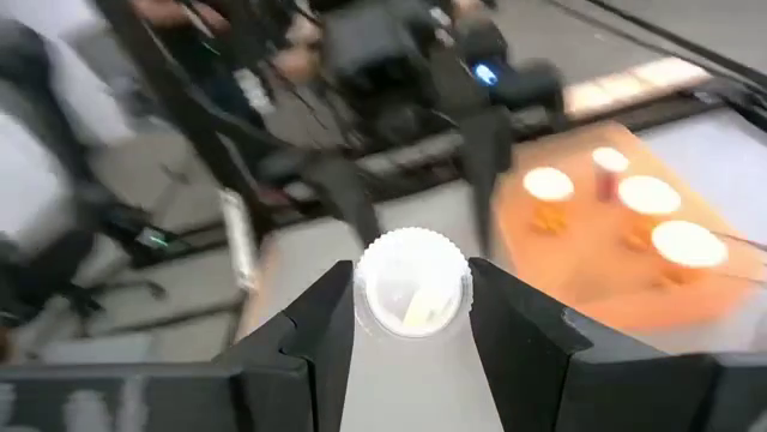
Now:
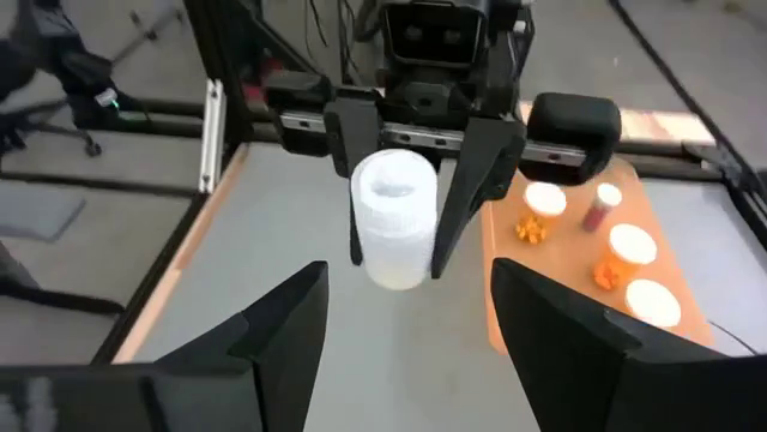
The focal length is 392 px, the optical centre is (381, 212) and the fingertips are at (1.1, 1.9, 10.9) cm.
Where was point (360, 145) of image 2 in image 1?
[344, 191]
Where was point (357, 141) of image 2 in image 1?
[340, 188]
